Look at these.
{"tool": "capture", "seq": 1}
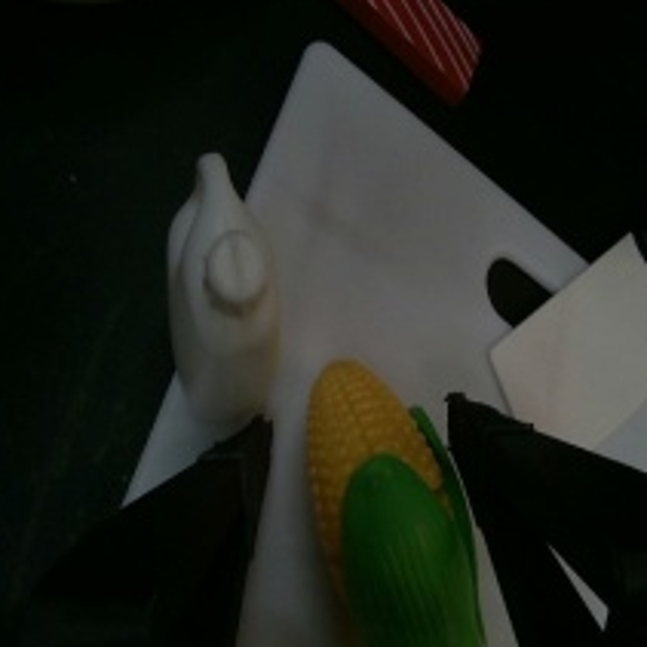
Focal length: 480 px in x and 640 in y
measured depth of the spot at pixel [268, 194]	6.7 inches
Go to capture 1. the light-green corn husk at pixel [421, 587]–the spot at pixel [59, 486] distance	4.0 inches
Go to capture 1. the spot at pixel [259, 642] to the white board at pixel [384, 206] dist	4.8 inches
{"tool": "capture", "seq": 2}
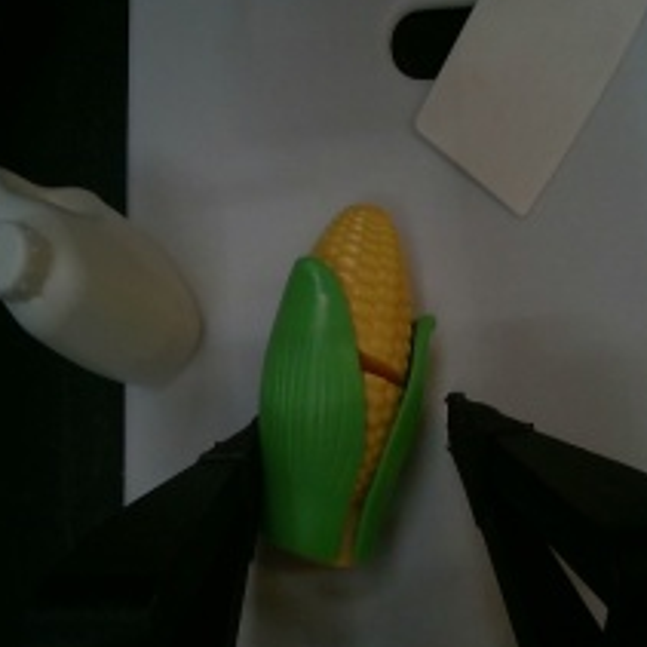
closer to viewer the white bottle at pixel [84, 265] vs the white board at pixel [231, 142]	the white bottle
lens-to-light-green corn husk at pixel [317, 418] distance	4.7 inches
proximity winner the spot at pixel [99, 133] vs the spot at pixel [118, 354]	the spot at pixel [118, 354]
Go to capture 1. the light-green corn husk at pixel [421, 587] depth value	4.5 inches
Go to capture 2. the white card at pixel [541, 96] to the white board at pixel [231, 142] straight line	4.3 inches
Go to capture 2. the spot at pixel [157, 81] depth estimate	6.9 inches
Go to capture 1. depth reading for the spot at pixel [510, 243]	7.8 inches
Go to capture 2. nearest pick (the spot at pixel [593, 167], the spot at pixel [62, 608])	the spot at pixel [62, 608]
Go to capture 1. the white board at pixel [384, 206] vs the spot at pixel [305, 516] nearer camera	the spot at pixel [305, 516]
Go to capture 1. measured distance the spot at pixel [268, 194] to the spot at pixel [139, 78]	2.0 inches
